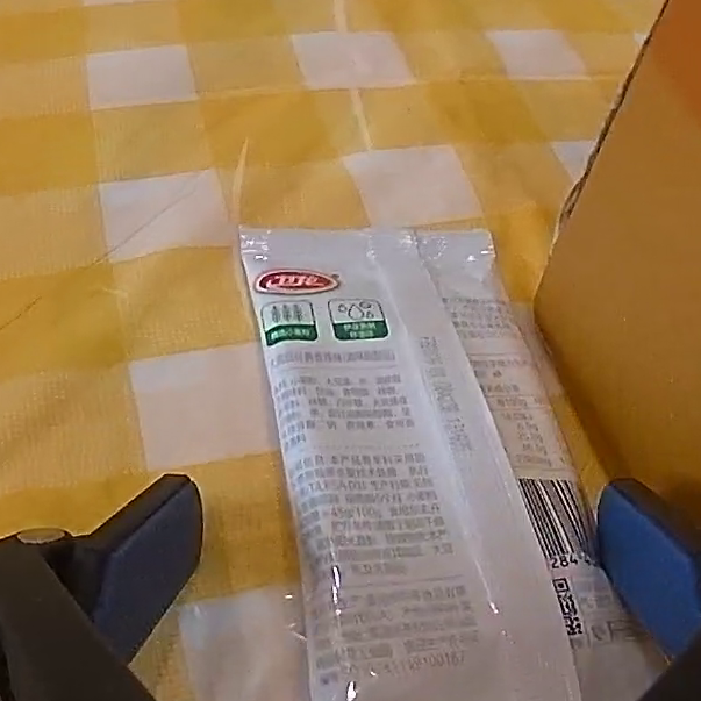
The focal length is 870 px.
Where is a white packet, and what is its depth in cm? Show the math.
Position in the image: (383, 429)
Endpoints: (292, 502), (510, 469)
Span in the image = sqrt((510 - 292)^2 + (502 - 469)^2) = 220 px
Physical span: about 4.2 cm
Distance = focal length * physical span / span in the image = 870 * 4.2 / 220 = 16.6 cm
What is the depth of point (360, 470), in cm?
16.1
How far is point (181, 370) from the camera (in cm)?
18.0
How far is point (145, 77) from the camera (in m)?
0.238
